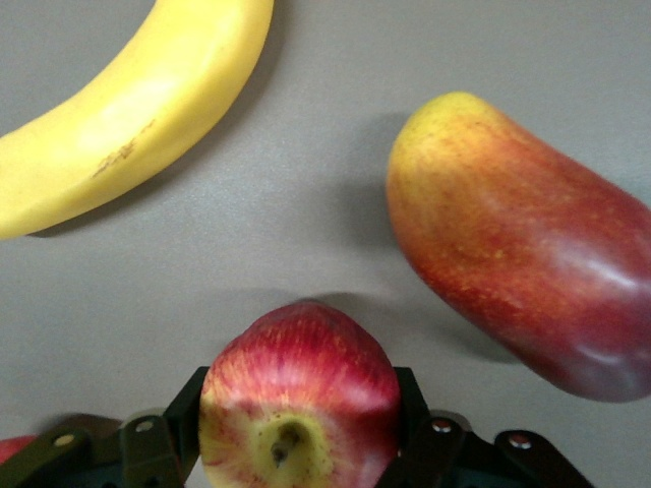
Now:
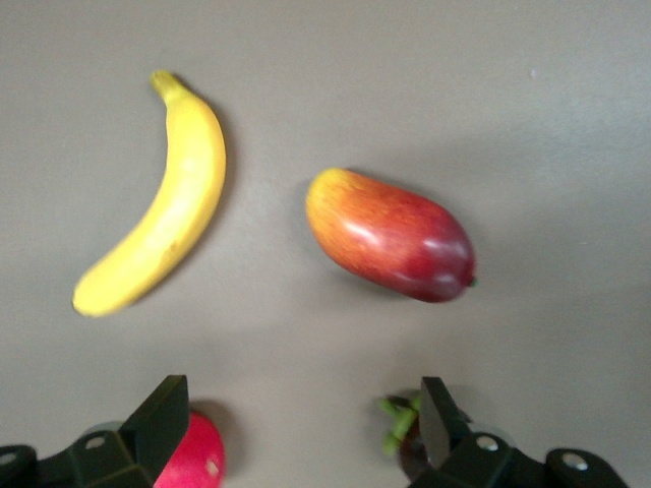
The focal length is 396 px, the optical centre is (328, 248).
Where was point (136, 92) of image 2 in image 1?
out of view
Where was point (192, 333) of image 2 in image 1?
[125, 313]
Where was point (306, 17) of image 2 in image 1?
out of view
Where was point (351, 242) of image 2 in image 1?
[477, 238]
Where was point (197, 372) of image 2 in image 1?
[116, 376]
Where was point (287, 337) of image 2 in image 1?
hidden
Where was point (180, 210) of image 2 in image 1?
[159, 86]
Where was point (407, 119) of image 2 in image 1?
[600, 60]
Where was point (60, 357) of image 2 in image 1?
out of view
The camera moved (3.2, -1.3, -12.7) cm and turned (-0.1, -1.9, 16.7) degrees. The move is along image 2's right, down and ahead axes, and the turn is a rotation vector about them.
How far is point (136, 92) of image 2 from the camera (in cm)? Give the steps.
Match in image 1: out of view, so can't triangulate
Depth ≈ 29.7 cm
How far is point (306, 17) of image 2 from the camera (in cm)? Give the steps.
Match in image 1: out of view, so can't triangulate
Depth ≈ 27.9 cm
